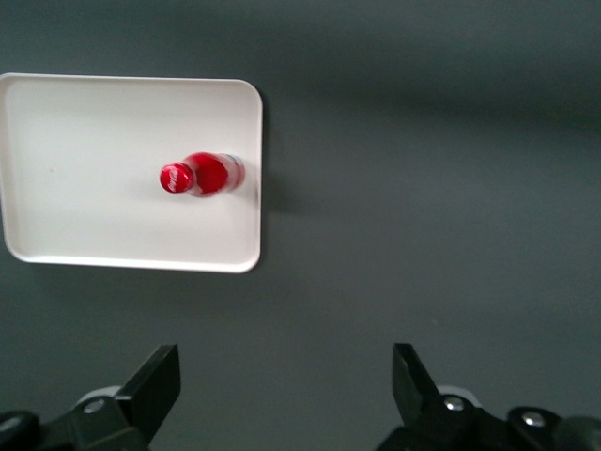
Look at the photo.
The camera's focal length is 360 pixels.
For pointing straight at the bottle, is the needed shift up or down in the camera frame? up
Check whether the bottle lies right of the TCP. no
If the gripper moves 10 centimetres in the direction it points, is it still short of the bottle, or not? yes
